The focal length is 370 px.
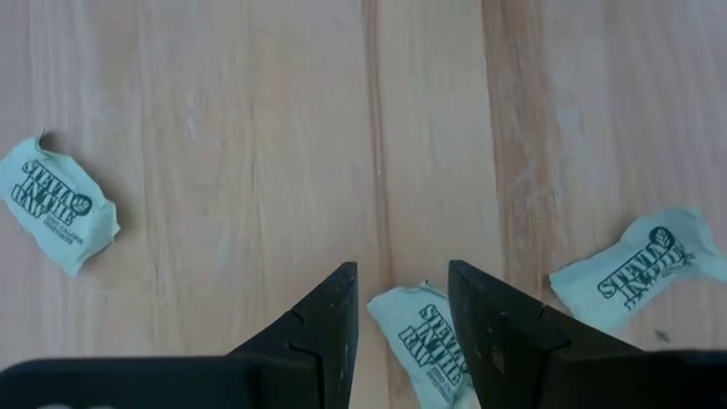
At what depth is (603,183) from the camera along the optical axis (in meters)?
0.137

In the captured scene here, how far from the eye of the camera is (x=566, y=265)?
13.7cm

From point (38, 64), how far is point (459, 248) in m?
0.185

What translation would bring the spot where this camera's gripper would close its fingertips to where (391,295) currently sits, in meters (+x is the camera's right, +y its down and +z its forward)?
(-0.001, 0.013, 0.027)

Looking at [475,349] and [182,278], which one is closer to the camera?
[475,349]

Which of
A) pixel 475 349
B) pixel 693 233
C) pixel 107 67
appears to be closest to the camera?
pixel 475 349

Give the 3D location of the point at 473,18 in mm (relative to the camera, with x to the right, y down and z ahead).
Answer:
(41, -73, 141)

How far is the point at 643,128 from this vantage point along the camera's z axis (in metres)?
0.137

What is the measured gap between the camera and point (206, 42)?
0.480ft

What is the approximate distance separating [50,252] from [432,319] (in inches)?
5.90

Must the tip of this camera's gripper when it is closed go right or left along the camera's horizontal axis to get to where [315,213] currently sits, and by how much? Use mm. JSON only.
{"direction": "left", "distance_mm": 30}

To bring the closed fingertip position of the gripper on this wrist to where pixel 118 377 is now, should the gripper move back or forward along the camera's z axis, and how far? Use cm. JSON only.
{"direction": "back", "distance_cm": 7.4}

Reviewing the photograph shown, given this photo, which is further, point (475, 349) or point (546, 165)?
point (546, 165)

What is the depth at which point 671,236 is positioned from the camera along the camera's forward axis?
0.421 feet

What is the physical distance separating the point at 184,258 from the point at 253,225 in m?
0.031

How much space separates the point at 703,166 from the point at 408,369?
0.436 ft

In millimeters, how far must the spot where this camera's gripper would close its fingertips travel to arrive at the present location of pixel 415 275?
31

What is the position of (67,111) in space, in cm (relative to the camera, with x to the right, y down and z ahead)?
(-12.2, -3.9, 14.8)

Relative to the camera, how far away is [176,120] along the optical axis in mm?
146

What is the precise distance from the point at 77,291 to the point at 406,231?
5.22 inches

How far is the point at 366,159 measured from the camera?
5.57 inches

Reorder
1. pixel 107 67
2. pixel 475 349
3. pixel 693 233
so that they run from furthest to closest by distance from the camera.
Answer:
pixel 107 67
pixel 693 233
pixel 475 349

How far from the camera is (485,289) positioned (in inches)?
3.29

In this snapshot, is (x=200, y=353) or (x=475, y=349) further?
(x=200, y=353)

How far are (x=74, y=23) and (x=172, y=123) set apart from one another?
60 mm

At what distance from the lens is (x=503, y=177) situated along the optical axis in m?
0.139

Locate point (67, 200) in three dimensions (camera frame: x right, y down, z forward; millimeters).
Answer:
(-116, -3, 142)
